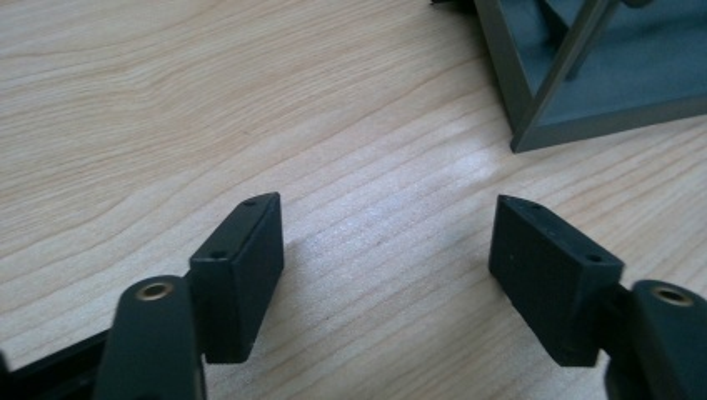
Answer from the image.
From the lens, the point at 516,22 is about 0.12 metres away.
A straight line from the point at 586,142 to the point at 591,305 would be 0.09 metres long.
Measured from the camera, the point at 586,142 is 0.13 metres away.
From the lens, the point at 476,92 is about 0.14 metres away.
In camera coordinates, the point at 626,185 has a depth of 0.12 metres.
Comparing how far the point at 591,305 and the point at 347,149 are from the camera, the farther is the point at 347,149.
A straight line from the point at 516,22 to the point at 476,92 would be 0.03 metres long.
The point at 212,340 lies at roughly 0.07 metres from the camera.
